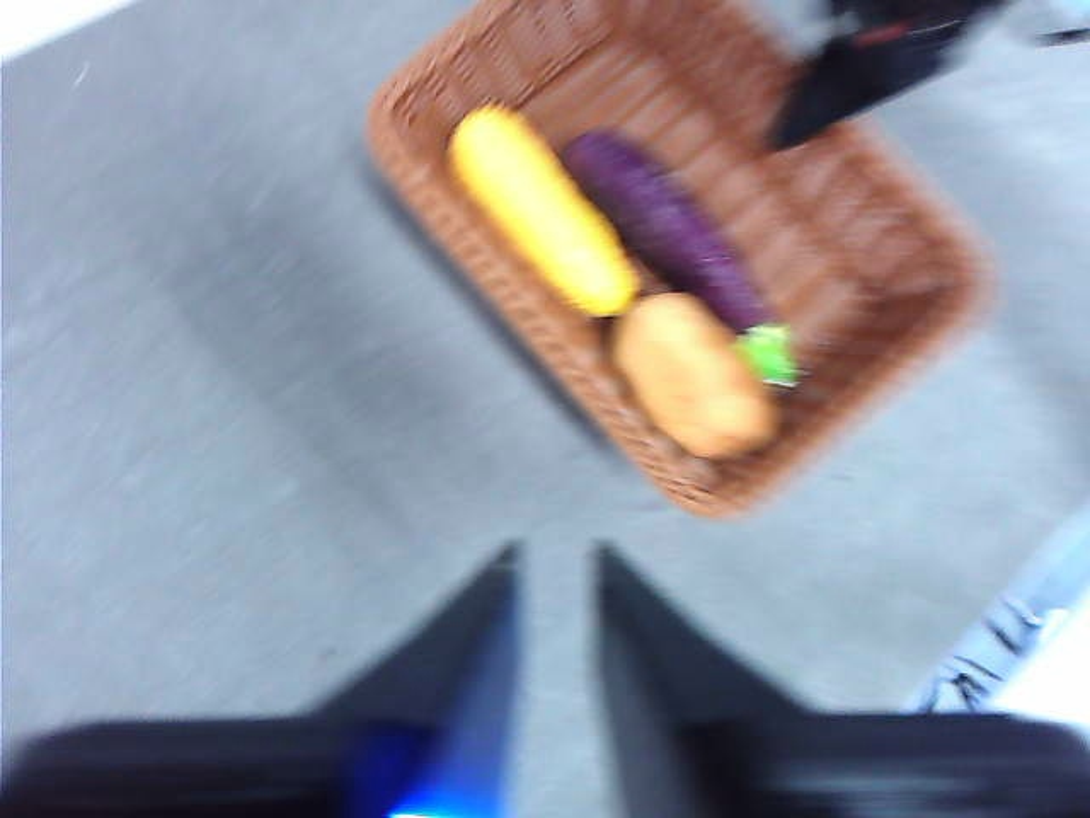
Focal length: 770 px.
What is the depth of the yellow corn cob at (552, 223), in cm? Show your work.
Real size ≈ 16.4 cm
Opposite edges: (466, 116), (622, 310)
Apparent size = sqrt((622 - 466)^2 + (310 - 116)^2) = 249 px
Depth = focal length * real size / apparent size = 770 * 16.4 / 249 = 50.7 cm
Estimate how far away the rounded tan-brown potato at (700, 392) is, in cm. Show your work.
Real size ≈ 11.2 cm
Opposite edges: (643, 298), (738, 453)
Apparent size = sqrt((738 - 643)^2 + (453 - 298)^2) = 182 px
Depth = focal length * real size / apparent size = 770 * 11.2 / 182 = 47.4 cm
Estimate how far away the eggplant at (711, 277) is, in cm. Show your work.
Real size ≈ 21.2 cm
Opposite edges: (579, 136), (796, 367)
Apparent size = sqrt((796 - 579)^2 + (367 - 136)^2) = 317 px
Depth = focal length * real size / apparent size = 770 * 21.2 / 317 = 51.5 cm
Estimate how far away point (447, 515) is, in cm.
49.3
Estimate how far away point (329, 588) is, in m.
0.471
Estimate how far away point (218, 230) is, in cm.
56.2
